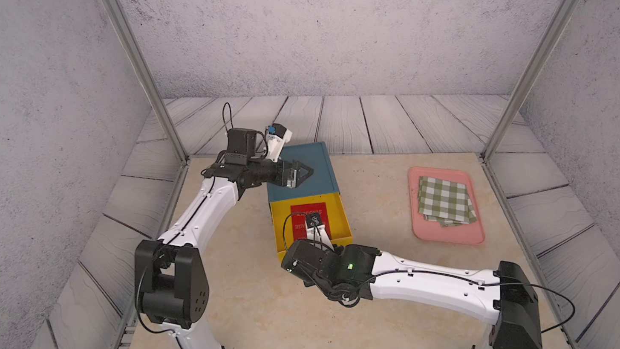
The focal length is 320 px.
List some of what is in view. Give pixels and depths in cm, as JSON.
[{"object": "green checkered cloth", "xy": [445, 202], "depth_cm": 107.5}]
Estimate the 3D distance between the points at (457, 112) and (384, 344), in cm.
79.4
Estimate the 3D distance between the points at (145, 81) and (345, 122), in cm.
66.3
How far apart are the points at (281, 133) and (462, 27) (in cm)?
60.2
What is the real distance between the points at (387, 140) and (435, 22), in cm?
44.4
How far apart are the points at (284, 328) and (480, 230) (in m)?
0.665
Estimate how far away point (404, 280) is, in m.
0.488
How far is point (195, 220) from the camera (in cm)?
53.0
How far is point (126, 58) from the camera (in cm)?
93.2
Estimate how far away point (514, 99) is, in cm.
106.2
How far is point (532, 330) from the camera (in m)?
0.426
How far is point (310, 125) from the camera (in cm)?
116.8
